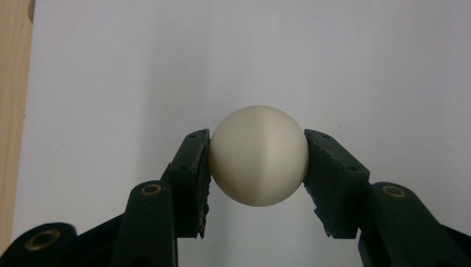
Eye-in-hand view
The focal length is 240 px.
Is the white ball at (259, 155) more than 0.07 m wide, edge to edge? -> no
